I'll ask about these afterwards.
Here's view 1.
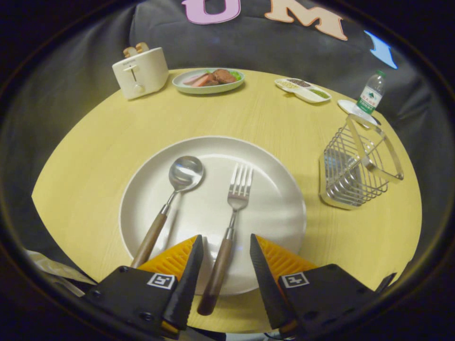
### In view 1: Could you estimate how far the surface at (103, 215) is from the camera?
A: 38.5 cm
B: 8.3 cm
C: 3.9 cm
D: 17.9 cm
D

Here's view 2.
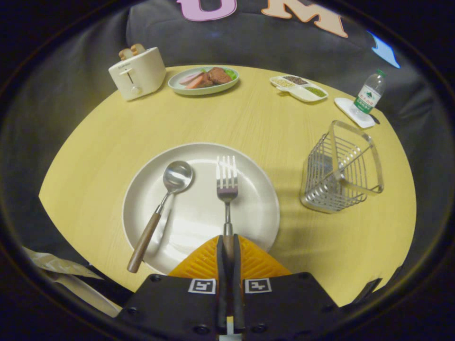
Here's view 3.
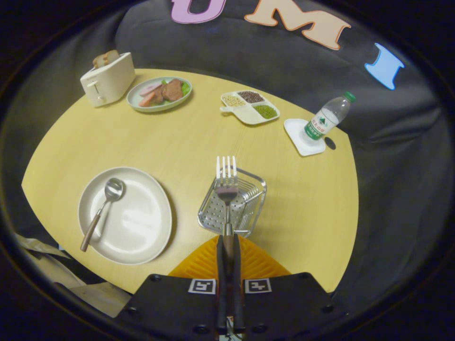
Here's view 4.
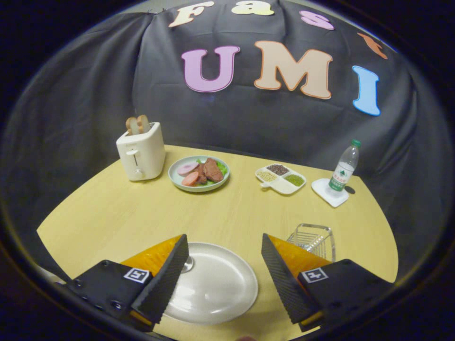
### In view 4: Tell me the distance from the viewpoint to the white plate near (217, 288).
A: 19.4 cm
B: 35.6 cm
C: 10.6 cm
A

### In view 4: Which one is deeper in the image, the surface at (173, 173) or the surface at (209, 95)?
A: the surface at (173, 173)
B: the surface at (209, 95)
B

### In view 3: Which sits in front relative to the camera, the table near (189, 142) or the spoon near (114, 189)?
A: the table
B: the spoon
B

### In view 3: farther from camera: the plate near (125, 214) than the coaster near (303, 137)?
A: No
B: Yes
A

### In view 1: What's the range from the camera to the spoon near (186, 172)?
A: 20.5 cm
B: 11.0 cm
A

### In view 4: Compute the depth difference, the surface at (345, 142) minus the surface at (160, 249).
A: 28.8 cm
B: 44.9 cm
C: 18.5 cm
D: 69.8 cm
B

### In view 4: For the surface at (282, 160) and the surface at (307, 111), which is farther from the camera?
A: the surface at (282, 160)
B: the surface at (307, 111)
A

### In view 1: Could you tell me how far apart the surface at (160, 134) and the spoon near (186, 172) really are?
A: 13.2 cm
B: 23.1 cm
A

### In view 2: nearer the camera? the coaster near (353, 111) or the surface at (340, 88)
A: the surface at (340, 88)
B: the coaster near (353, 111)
B

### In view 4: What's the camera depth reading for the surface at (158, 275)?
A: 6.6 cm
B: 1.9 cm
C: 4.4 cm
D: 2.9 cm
A

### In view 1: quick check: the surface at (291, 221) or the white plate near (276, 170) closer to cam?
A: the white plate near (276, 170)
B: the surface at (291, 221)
B

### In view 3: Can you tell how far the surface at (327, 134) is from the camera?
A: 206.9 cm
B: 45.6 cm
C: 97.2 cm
B

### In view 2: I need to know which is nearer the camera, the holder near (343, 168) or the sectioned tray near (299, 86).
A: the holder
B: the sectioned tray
A

